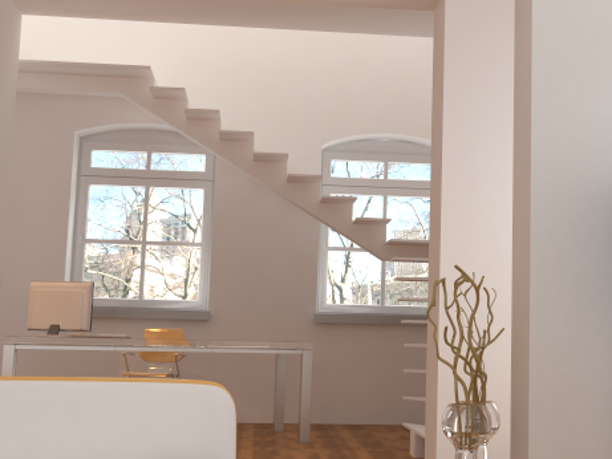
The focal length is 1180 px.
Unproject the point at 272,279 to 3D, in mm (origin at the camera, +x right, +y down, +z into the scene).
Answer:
(-301, 459, 11103)

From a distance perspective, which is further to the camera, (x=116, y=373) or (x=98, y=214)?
(x=98, y=214)

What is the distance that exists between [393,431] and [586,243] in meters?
5.72

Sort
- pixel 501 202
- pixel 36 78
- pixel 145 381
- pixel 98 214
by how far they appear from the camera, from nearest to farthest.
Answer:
pixel 145 381 < pixel 501 202 < pixel 36 78 < pixel 98 214

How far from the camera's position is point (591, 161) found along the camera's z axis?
479cm

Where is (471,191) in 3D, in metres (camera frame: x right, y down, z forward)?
(1.03, -0.23, 7.24)

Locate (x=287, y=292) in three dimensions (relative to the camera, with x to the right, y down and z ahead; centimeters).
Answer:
(-17, 58, 1109)

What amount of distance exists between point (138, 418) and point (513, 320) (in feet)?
6.74

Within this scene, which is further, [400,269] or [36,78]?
[400,269]

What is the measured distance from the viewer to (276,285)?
36.4 ft

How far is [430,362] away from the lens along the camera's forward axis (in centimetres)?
745

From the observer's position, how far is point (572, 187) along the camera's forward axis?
4.78 m

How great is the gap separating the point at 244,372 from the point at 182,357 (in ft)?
2.55

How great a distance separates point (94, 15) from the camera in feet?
32.5

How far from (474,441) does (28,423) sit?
190cm

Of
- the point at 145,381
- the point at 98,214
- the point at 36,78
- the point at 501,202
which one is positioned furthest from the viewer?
the point at 98,214

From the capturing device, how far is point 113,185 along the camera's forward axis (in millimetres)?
11450

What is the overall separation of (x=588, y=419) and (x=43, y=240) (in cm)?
729

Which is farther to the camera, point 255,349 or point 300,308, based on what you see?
point 300,308

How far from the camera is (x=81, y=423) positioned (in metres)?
3.49

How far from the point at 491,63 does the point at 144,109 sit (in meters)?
4.23

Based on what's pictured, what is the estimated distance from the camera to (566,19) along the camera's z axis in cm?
484

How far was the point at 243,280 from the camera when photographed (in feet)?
36.4
